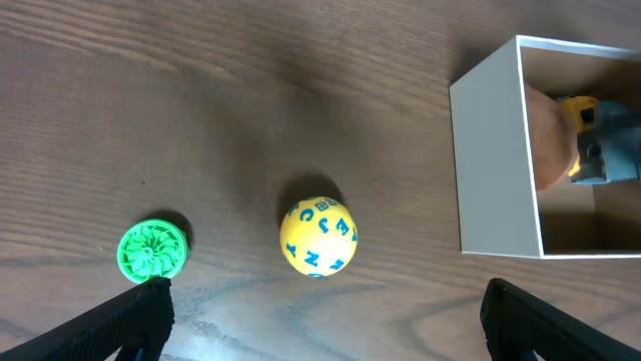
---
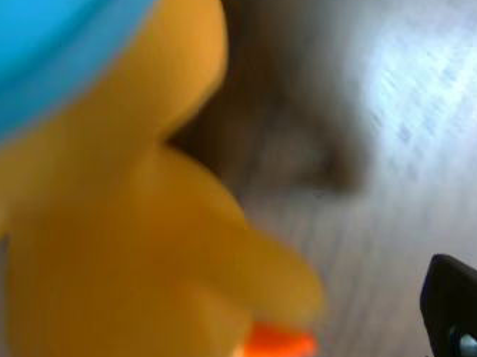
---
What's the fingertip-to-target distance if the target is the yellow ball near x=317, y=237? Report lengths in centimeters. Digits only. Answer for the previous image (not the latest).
15.5

